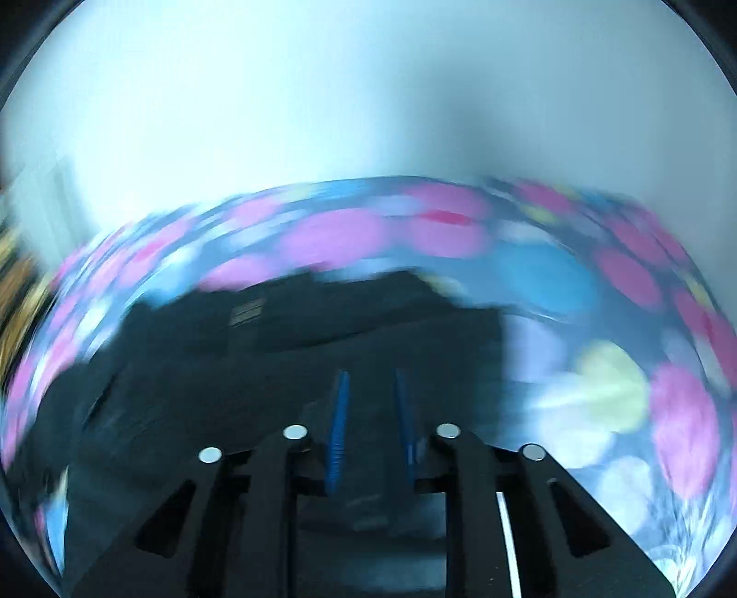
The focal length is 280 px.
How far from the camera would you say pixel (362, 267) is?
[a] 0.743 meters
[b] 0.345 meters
[b]
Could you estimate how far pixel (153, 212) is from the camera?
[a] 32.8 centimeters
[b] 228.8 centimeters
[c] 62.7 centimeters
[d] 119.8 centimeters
[c]
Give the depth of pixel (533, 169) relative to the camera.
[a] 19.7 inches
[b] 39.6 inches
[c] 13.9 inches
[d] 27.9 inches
[a]
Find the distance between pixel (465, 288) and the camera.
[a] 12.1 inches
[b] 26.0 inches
[a]
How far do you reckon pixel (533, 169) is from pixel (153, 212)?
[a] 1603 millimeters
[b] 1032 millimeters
[b]
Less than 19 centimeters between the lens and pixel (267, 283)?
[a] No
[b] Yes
[a]
